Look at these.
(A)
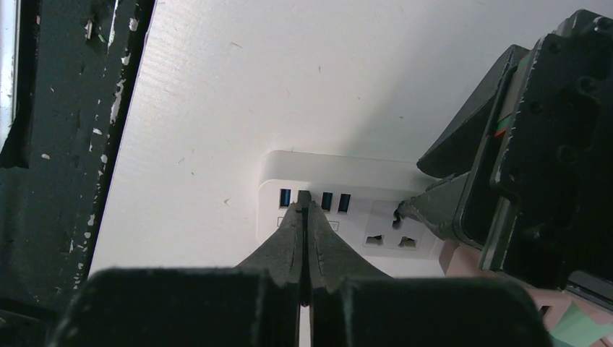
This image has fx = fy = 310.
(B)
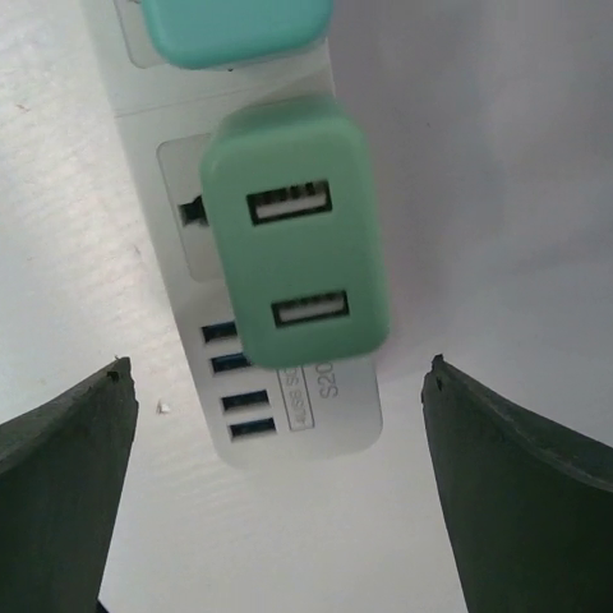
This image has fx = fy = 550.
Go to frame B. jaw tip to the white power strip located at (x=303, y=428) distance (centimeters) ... 2
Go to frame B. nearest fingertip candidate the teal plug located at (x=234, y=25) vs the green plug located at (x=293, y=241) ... green plug
